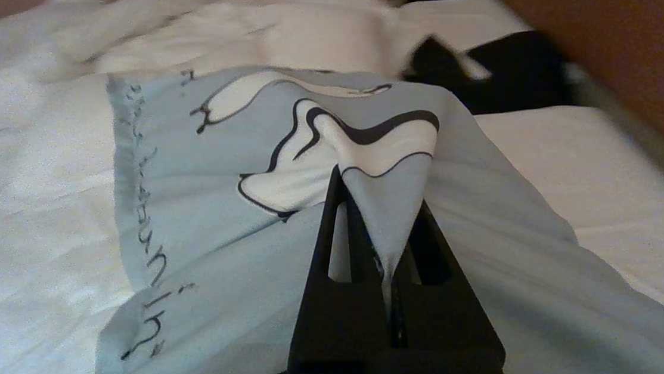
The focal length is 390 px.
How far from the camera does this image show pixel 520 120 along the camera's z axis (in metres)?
0.905

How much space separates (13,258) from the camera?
864 mm

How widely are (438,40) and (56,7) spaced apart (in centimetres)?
127.6

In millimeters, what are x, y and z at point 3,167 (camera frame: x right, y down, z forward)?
(-941, -57, 1129)

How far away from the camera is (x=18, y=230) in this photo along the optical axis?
932 millimetres

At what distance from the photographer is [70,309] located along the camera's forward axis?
74.6cm

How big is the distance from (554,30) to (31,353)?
1.446 metres

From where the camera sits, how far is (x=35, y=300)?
30.35 inches

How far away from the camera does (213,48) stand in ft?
4.206

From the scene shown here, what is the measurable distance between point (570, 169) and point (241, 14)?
43.87 inches

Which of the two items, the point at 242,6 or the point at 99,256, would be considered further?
the point at 242,6

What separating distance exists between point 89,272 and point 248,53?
699 millimetres

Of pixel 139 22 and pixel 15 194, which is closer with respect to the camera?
pixel 15 194

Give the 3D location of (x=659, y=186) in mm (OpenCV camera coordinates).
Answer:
(627, -1, 717)

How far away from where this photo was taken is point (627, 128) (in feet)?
2.810

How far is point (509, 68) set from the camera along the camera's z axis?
43.35 inches

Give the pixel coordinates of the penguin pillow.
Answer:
[211,206]
